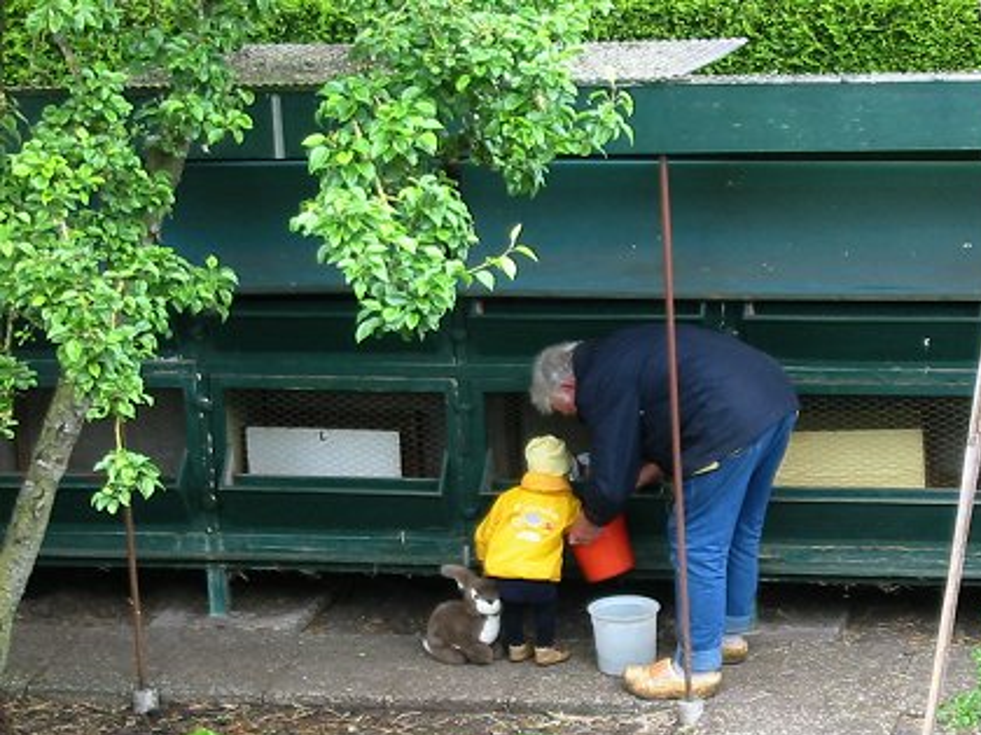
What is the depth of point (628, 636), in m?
8.523
